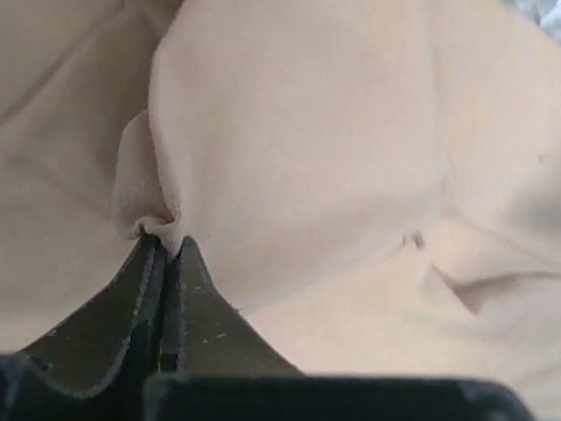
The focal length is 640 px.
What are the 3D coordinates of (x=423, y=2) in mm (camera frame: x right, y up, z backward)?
(50, 74, -230)

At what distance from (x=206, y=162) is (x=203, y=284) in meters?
0.09

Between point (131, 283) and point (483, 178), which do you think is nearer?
point (131, 283)

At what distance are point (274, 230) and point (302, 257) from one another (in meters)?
0.02

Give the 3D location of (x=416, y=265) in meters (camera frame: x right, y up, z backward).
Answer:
(0.069, -0.027, -0.340)

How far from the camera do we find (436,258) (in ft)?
1.19

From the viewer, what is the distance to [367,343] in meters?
0.37

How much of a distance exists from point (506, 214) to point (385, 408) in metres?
0.36

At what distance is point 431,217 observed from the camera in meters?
0.29

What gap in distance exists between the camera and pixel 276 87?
0.691 ft

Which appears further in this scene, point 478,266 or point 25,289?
point 478,266

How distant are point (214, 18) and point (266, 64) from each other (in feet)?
0.08

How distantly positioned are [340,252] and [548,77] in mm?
146

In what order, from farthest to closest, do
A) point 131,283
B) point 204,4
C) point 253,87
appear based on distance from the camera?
point 253,87
point 204,4
point 131,283

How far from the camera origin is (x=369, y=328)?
35.8 cm

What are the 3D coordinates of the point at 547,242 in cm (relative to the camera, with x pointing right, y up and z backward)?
(16.1, -1.9, -41.3)

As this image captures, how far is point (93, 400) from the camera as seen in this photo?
0.144 feet

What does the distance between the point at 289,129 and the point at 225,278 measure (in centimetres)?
5.9

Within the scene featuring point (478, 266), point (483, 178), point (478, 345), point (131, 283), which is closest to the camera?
point (131, 283)

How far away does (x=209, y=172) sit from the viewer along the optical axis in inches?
7.89

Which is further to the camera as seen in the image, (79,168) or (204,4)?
(79,168)

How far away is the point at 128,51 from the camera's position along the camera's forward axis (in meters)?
0.20

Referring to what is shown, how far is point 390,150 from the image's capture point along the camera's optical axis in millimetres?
250
